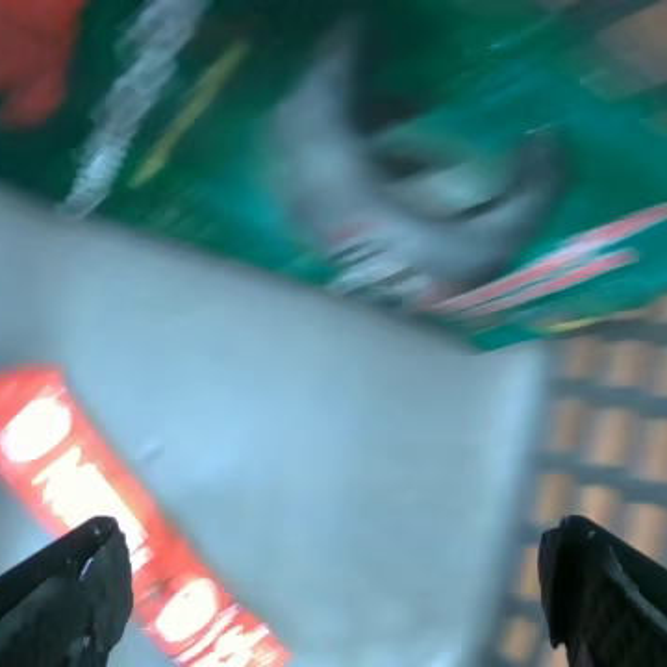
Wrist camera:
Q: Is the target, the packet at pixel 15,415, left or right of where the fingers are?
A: Left
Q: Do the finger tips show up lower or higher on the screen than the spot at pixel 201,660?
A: Higher
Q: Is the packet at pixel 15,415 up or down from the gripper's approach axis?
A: Down
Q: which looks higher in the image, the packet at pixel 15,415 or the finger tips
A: The packet at pixel 15,415
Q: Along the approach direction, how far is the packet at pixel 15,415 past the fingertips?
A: Roughly 82 millimetres
